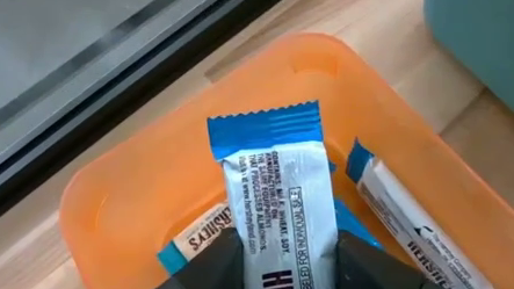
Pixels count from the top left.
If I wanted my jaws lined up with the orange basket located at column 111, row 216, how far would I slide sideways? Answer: Left 7.1cm.
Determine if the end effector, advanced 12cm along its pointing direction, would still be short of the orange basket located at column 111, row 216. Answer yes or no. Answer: No.
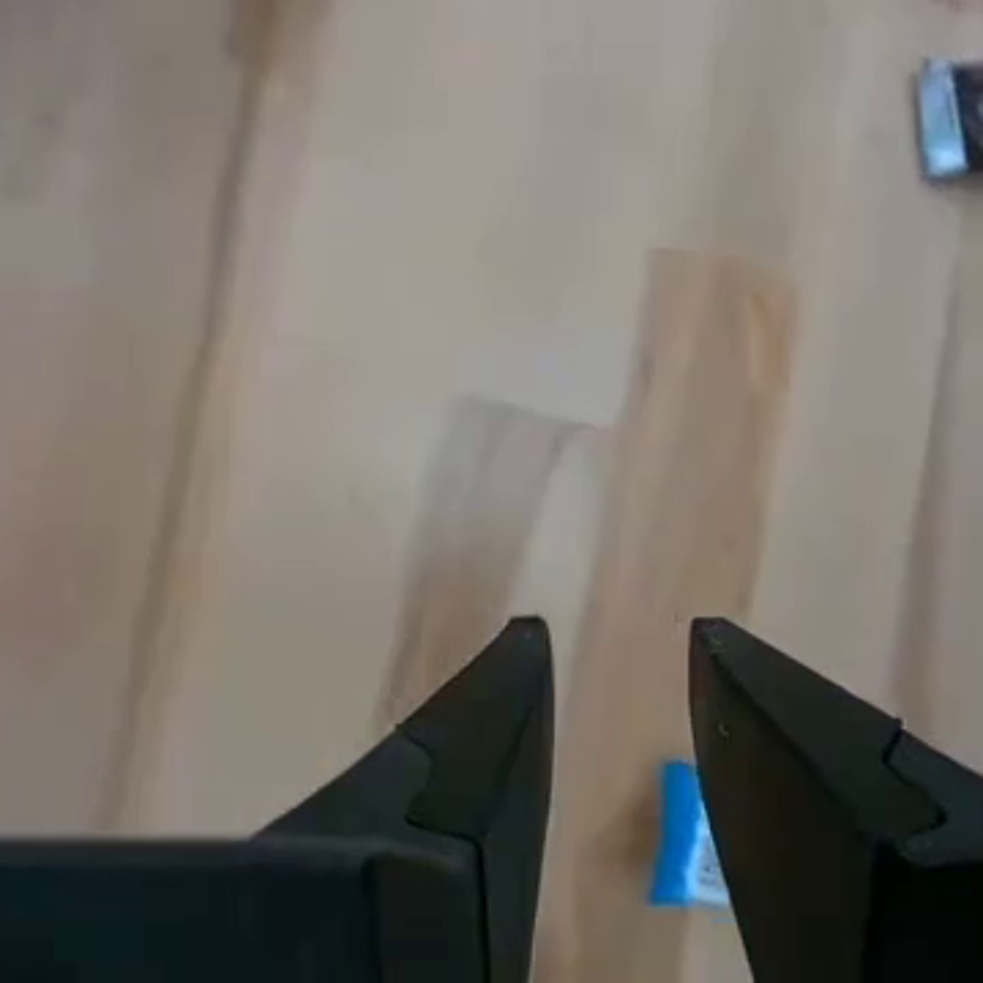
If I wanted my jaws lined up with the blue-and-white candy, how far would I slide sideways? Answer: Right 2.4cm.
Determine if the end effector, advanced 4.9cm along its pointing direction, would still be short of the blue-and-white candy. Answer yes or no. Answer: Yes.
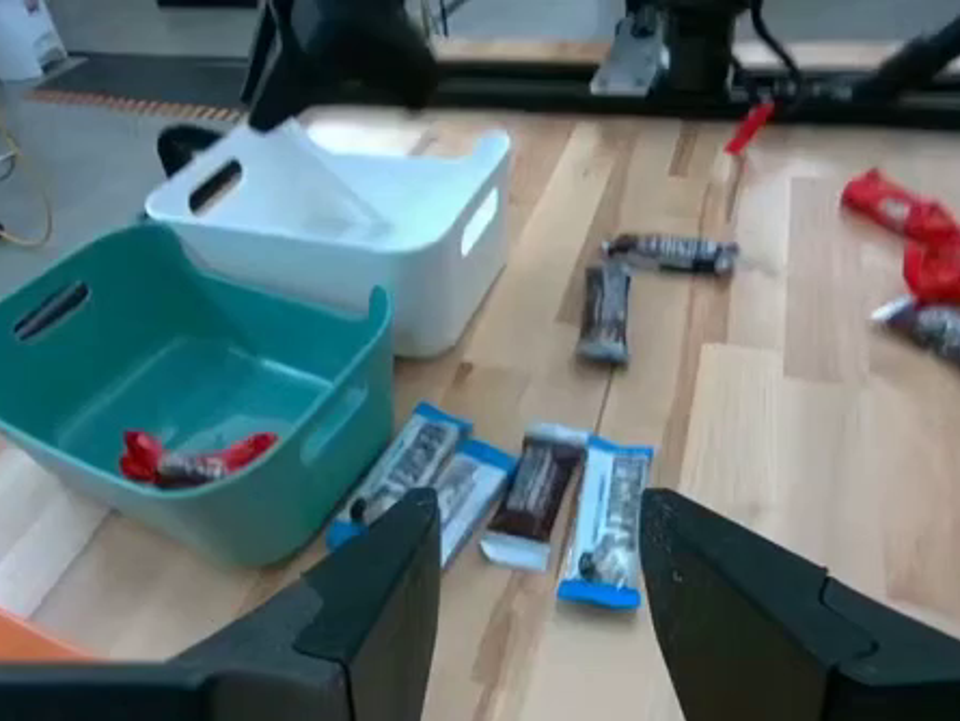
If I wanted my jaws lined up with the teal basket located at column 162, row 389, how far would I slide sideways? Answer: Left 19.7cm.
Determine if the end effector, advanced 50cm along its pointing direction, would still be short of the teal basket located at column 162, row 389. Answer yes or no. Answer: No.
